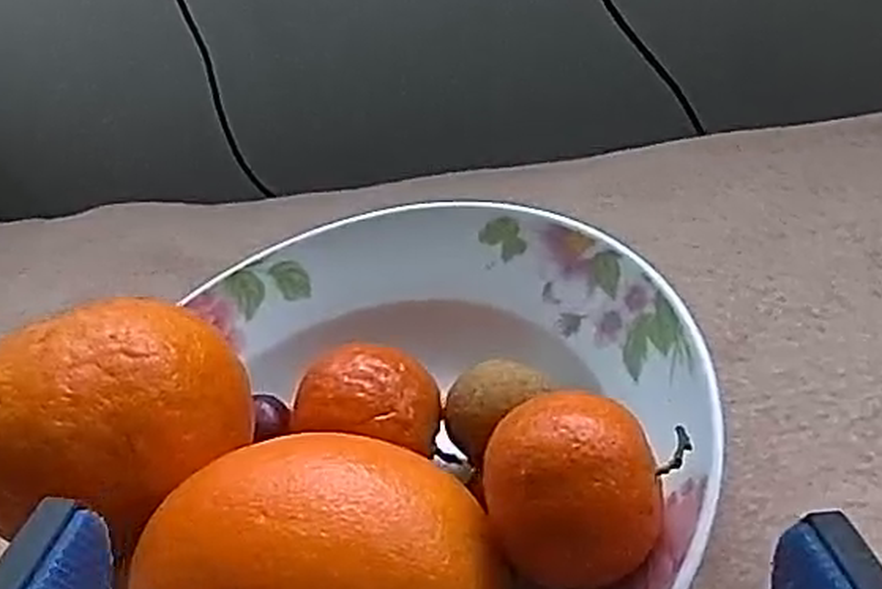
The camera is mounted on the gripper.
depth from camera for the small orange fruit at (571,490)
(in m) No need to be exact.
0.17 m
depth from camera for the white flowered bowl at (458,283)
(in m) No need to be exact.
0.27 m
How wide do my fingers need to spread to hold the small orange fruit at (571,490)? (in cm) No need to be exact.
3 cm
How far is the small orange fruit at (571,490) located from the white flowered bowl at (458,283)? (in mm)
107 mm
